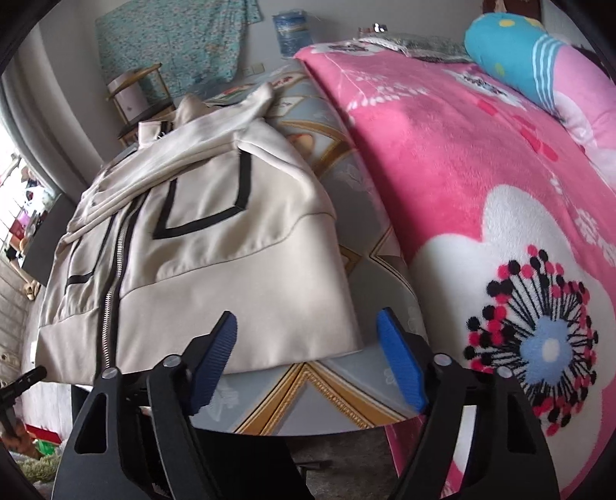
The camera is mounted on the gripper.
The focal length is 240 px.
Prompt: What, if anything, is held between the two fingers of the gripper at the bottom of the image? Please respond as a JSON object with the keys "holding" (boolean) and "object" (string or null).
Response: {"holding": false, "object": null}

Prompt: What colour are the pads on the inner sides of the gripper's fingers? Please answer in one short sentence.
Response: The pads on the gripper's fingers are blue.

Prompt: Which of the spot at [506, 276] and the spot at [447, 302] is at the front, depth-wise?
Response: the spot at [506, 276]

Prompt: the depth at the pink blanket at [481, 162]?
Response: about 0.161 m

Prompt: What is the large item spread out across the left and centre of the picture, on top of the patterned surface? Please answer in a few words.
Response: A zip-up garment

